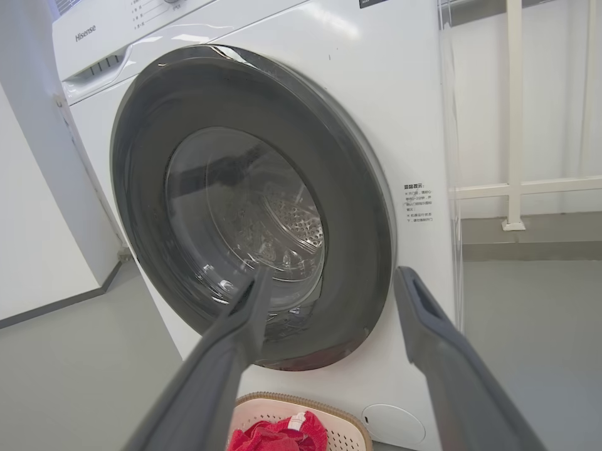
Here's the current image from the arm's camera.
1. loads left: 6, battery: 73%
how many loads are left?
6 loads
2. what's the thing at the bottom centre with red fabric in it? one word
Basket
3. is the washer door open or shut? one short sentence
The washer door is shut.
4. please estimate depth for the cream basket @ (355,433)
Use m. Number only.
0.441
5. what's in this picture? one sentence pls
A gripper in front of a white front-loading washing machine with a dark round door, with a basket holding red cloth on the floor below it.
